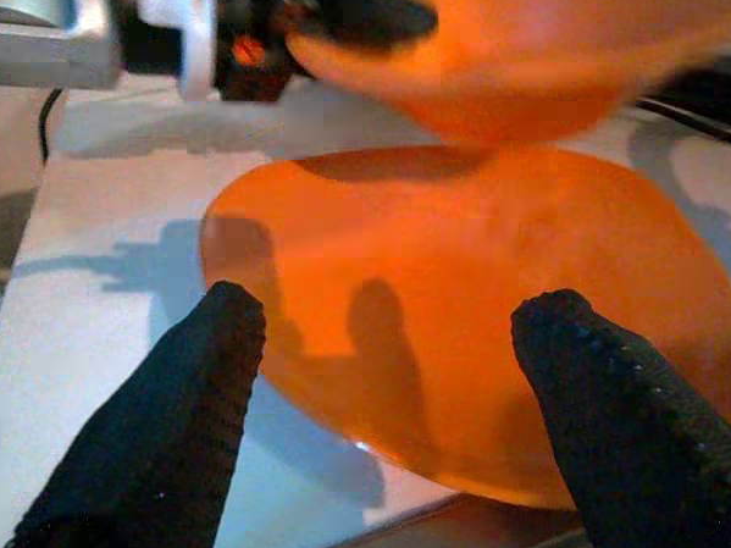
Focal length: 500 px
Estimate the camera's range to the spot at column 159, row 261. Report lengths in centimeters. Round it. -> 24cm
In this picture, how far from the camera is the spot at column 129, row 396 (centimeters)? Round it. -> 7cm
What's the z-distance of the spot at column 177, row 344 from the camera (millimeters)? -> 76mm
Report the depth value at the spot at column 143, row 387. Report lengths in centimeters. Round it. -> 7cm
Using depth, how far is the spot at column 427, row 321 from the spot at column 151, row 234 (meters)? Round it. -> 0.15m
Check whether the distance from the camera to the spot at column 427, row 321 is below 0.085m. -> no
